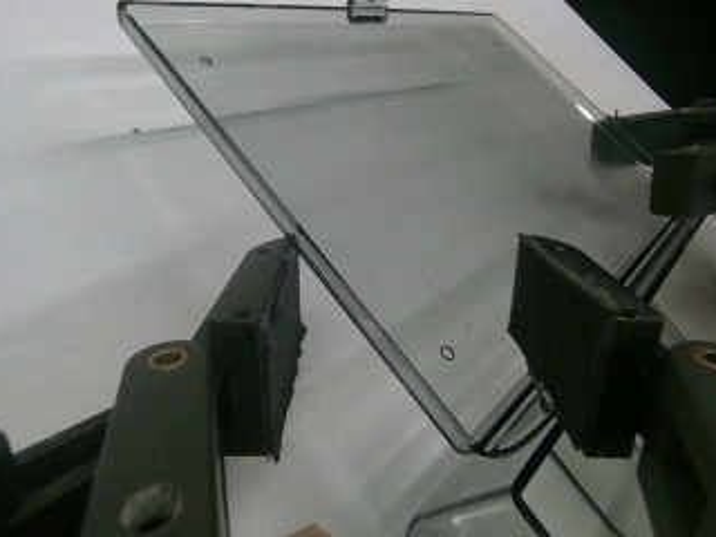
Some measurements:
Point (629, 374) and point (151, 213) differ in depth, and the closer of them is point (629, 374).
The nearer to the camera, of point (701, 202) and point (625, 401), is point (625, 401).
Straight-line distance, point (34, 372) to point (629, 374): 0.106 m.
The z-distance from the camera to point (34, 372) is 0.096 m.
